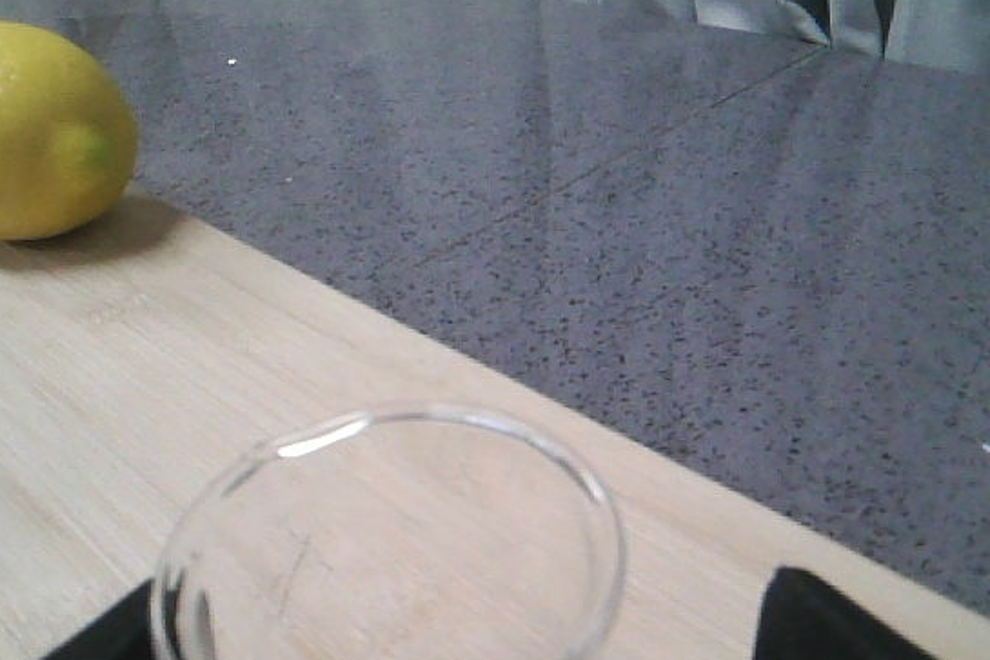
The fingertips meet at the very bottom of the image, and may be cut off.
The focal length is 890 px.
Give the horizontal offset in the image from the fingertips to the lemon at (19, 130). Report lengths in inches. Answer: Lining my fingers up with the lemon at (19, 130) takes a sideways move of 5.0 in to the left.
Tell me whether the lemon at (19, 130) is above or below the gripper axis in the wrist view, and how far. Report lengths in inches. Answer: In the gripper frame, the vertical correction needed to align with the lemon at (19, 130) is 2.0 in up.
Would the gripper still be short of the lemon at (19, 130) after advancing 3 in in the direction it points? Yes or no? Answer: Yes.
